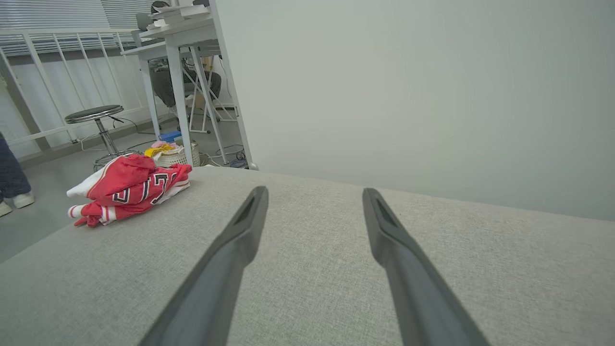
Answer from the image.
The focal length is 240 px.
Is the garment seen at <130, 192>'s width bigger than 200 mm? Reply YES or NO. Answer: NO.
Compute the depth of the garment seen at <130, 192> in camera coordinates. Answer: Approximately 38 cm.
